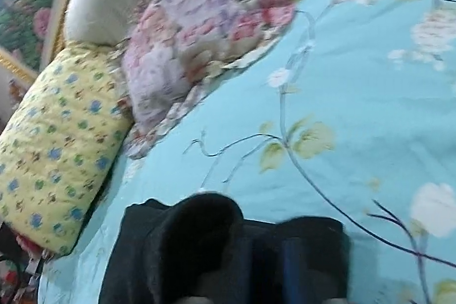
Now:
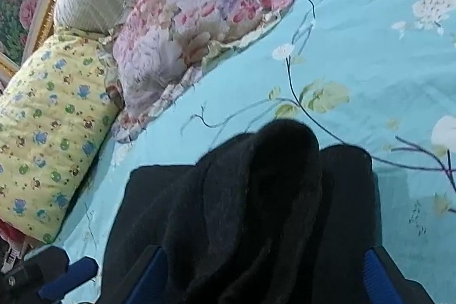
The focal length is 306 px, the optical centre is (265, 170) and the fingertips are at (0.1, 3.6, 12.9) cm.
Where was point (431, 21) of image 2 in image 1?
[432, 51]
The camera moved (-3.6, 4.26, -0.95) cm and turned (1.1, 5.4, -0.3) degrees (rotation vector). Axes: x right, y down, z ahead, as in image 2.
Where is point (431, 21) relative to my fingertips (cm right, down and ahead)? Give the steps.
Same point in image 1: (432, 51)
Lens distortion: too large to triangulate
Estimated depth: about 19.8 cm
Right of the camera: about 13.3 cm
Down from the camera: about -12.0 cm
Offset = (right, down, depth) - fingertips = (13.3, -12.0, 19.8) - (0.1, 3.6, 12.9) = (13.2, -15.6, 6.9) cm
Between the fingers? no
